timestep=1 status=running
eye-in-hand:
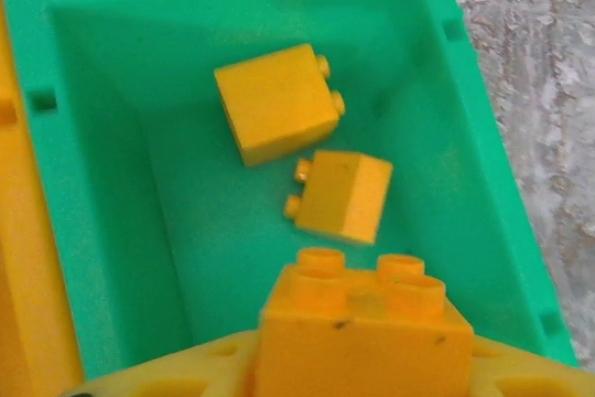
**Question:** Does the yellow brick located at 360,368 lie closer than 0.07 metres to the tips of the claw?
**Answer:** yes

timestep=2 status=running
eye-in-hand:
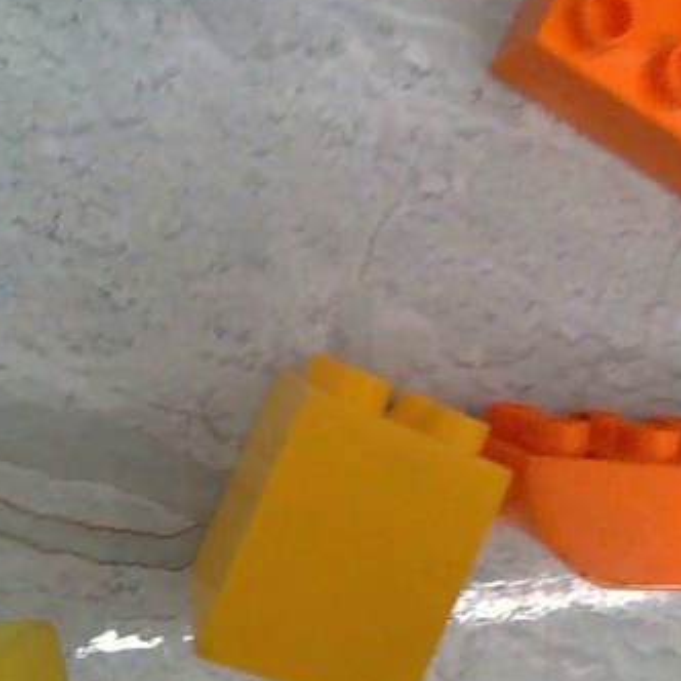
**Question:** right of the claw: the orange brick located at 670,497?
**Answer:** yes

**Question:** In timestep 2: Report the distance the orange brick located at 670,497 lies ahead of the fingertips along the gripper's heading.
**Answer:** Roughly 0.031 metres.

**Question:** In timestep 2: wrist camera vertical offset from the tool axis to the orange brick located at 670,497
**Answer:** Nudge it 0.002 metres up.

